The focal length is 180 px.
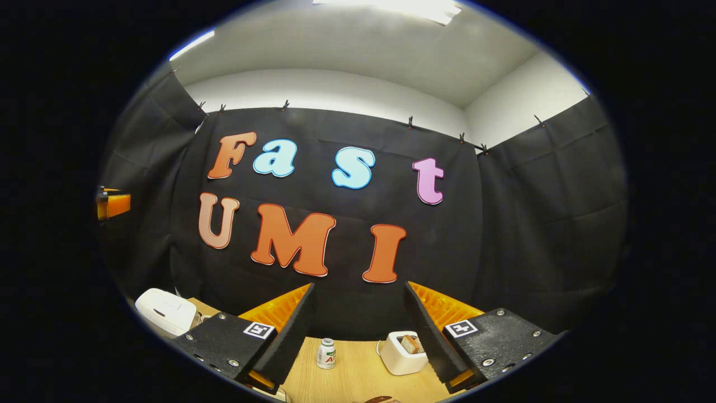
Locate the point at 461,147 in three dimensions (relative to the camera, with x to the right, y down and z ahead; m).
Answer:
(0.705, -0.453, 1.035)

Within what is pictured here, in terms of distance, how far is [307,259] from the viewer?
2.344 ft

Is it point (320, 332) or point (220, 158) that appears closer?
point (320, 332)

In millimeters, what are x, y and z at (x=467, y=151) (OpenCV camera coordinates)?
(750, -421, 1036)

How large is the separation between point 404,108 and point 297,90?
1.382 meters

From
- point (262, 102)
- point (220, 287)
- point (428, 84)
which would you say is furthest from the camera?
point (428, 84)

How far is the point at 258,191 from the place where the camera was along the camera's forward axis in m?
0.764

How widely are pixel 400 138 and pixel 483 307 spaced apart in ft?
3.819

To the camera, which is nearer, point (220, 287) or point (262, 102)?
point (220, 287)

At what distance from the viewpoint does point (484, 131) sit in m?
1.865

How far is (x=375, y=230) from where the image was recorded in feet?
2.559

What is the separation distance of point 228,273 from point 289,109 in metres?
1.107

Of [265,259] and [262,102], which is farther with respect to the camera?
[262,102]

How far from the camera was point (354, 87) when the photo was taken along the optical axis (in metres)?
1.834

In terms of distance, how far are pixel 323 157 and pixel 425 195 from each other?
0.552 metres

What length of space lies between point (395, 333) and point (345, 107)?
2.249m

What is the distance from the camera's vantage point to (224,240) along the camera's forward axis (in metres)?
0.689

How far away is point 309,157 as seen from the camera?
83.4 centimetres

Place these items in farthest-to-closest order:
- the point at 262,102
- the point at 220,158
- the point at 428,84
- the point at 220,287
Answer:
the point at 428,84 → the point at 262,102 → the point at 220,158 → the point at 220,287

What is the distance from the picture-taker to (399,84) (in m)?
2.214

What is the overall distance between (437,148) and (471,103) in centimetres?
244.2

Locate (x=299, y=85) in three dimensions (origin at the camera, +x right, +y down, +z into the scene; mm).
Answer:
(-716, -1632, 1608)

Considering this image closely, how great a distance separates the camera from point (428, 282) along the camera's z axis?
75.0 centimetres
